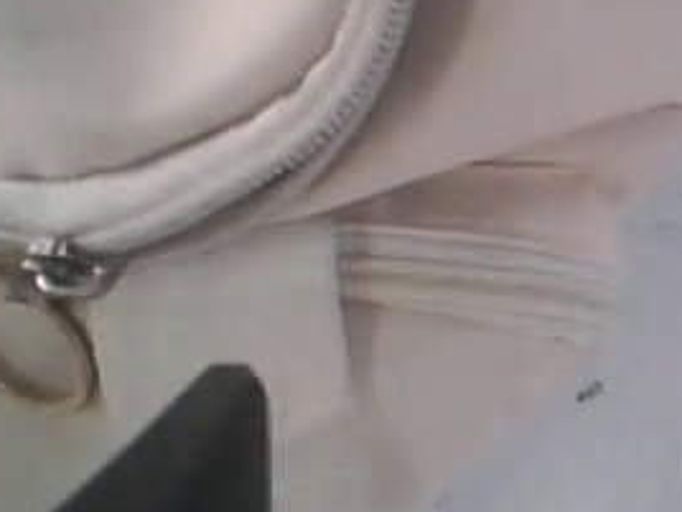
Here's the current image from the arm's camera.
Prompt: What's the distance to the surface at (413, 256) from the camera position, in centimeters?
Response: Measured from the camera, the surface at (413, 256) is 18.7 cm away.

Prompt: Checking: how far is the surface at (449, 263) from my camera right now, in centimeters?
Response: In camera coordinates, the surface at (449, 263) has a depth of 18.8 cm.

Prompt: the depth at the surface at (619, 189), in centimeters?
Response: Along the camera's viewing axis, the surface at (619, 189) is 19.1 cm out.

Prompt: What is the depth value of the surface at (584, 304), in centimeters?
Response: Measured from the camera, the surface at (584, 304) is 19.2 cm away.

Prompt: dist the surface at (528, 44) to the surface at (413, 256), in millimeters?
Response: Measured point to point, the surface at (528, 44) and the surface at (413, 256) are 41 mm apart.

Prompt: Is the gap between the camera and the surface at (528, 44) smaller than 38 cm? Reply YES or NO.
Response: YES

